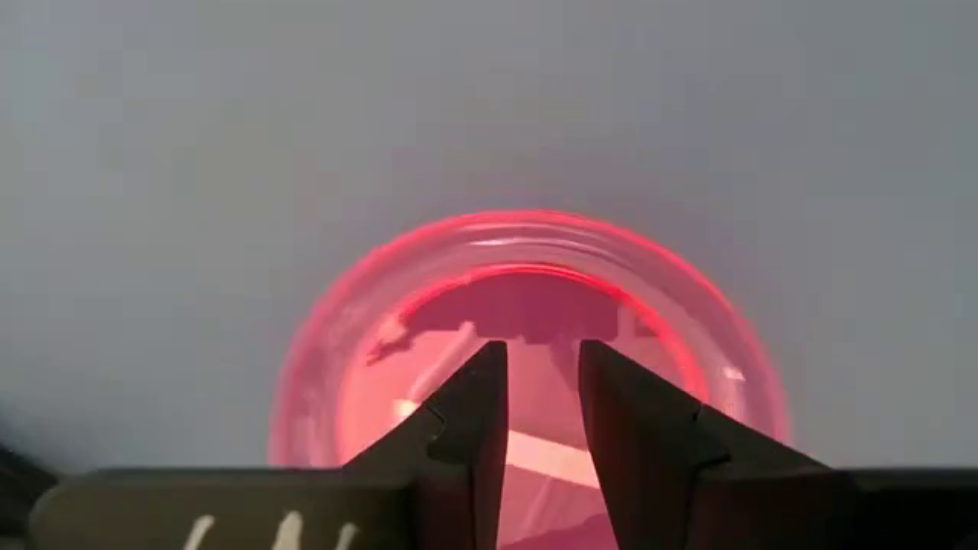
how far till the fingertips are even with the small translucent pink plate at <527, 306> 0.053 metres
